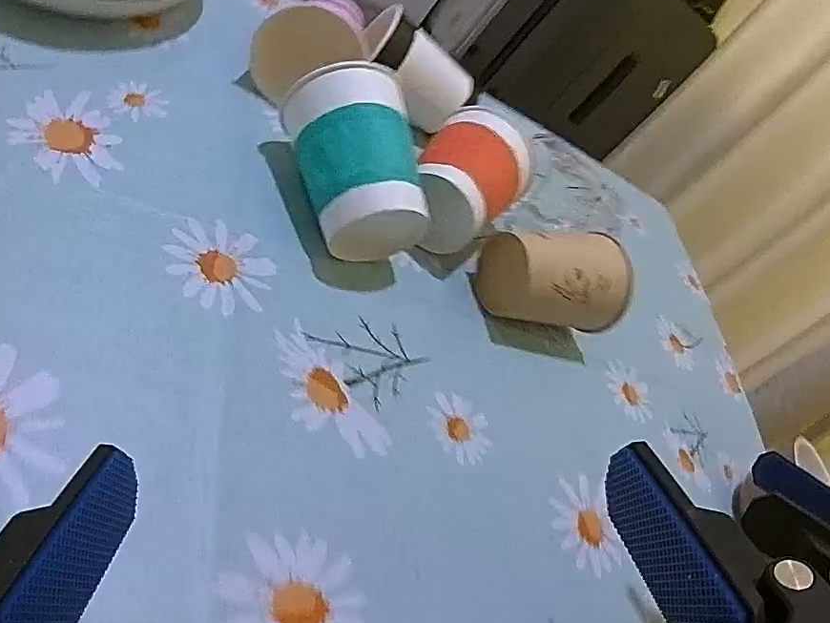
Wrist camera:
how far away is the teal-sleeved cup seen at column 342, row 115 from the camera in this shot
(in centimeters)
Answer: ~29.7cm.
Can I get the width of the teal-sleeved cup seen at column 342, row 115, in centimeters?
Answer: ~6.1cm.
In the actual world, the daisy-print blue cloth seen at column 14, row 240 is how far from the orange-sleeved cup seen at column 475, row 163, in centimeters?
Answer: ~25.5cm.
